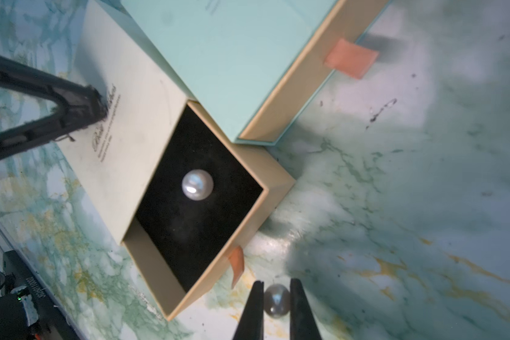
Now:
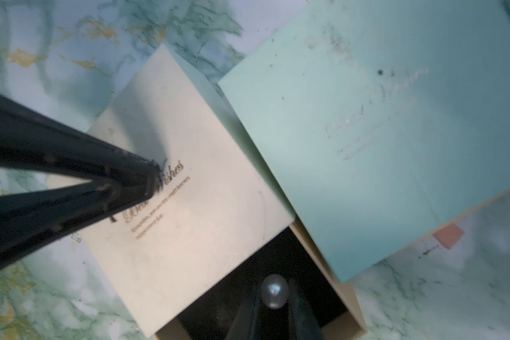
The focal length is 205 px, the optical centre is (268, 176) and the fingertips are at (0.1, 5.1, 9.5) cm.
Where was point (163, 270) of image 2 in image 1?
[118, 182]
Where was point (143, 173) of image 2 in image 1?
[81, 94]
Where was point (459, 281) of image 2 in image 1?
[425, 142]
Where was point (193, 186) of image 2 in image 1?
[123, 100]
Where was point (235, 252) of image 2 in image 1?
[156, 146]
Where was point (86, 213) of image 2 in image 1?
[44, 129]
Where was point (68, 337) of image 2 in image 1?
[109, 283]
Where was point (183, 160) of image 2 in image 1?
[114, 82]
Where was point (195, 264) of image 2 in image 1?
[134, 168]
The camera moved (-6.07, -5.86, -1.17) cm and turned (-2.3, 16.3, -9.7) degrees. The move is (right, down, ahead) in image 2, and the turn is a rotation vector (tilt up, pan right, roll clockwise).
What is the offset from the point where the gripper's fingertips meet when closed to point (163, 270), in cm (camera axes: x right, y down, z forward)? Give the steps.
In image 1: (118, 182)
Lens distortion: small
With the camera's turn undone = (118, 182) rotated by (2.3, -16.3, 9.7) degrees = (3, 135)
Parallax in x = 3 - 163 = -160 px
Pixels from centre = 3 - 268 = -265 px
Depth = (focal length · move right - pixels from centre · move ahead) / parallax = (205 · (-6.07) - (-265) · (-1.17)) / (-160) = (-1244.35 - 310.05) / (-160) = -1554.4 / (-160) = 9.7 cm
Right of the camera ≈ -5.0 cm
Down from the camera ≈ 4.2 cm
From the fingertips = (right, down, depth) - fingertips = (-5.0, 4.2, 9.7) - (0.1, 5.1, 9.5) = (-5.1, -0.9, 0.2) cm
If I closed now, would that point be between the fingertips? no
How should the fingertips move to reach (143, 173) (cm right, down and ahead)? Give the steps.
In image 1: (81, 94)
Lens distortion: small
With the camera's turn undone = (81, 94) rotated by (2.3, -16.3, 9.7) degrees = (-48, -2)
Parallax in x = -48 - 143 = -191 px
Pixels from centre = -48 - 268 = -316 px
Depth = (focal length · move right - pixels from centre · move ahead) / parallax = (205 · (-6.07) - (-316) · (-1.17)) / (-191) = (-1244.35 - 369.72) / (-191) = -1614.07 / (-191) = 8.5 cm
Right of the camera = (x - centre x) · depth / focal length = (143 - 268) · 8.5 / 205 = -5.2 cm
Down from the camera = (y - centre y) · depth / focal length = (173 - 176) · 8.5 / 205 = -0.1 cm
From the fingertips = (right, down, depth) - fingertips = (-5.2, -0.1, 8.5) - (0.1, 5.1, 9.5) = (-5.3, -5.2, -1.0) cm
If I closed now, would that point be between the fingertips? no
